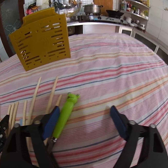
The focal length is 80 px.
Operator: the depth at the striped tablecloth at 122,77?
(A) 16.5 centimetres
(B) 10.1 centimetres
Robot: A
Operator: Which is nearest the camera out of the yellow slotted utensil caddy at 40,43 and the green frog-handled utensil at 65,116?
(A) the yellow slotted utensil caddy
(B) the green frog-handled utensil
Robot: B
Operator: Would you say point 75,56 lies more than 40 centimetres from where the camera is?
(A) Yes
(B) No
Robot: B
Operator: Now find how far the yellow slotted utensil caddy at 40,43 is from the striped tablecloth at 122,77.
(A) 41.9 centimetres
(B) 11.2 centimetres
(C) 21.7 centimetres
Robot: C
Operator: Point 100,83 is how far from the camera?
(A) 15.7 centimetres
(B) 32.3 centimetres
Robot: A
